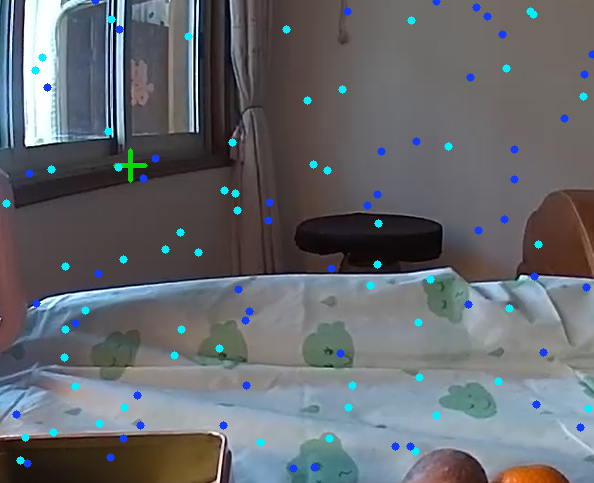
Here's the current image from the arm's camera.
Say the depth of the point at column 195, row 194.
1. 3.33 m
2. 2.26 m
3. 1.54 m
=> 2.
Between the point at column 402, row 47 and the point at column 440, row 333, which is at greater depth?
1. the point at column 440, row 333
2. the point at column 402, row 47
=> 2.
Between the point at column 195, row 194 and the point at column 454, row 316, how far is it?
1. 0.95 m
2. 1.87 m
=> 2.
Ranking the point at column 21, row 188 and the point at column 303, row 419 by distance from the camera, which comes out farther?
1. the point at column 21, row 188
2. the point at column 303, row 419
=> 1.
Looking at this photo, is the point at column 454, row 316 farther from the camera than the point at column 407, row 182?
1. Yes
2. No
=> 2.
